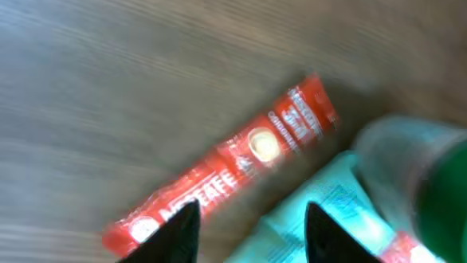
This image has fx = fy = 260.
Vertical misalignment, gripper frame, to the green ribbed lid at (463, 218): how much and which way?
1.1cm down
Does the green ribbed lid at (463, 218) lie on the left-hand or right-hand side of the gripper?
right
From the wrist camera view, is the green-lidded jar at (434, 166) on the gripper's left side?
no
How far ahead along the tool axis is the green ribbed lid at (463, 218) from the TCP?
around 0.8cm
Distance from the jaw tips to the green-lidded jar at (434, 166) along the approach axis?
around 3.1cm
